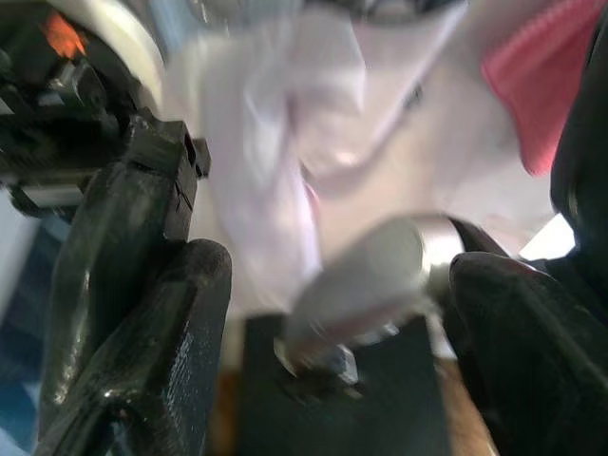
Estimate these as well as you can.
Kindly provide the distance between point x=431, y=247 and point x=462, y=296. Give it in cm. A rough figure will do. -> 21
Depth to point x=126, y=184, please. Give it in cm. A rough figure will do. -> 9
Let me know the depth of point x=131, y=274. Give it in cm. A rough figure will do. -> 8
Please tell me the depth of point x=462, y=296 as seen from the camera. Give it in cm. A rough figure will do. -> 10
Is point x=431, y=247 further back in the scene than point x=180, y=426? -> yep
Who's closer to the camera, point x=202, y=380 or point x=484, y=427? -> point x=202, y=380
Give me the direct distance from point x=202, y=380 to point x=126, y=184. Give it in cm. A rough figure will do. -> 5
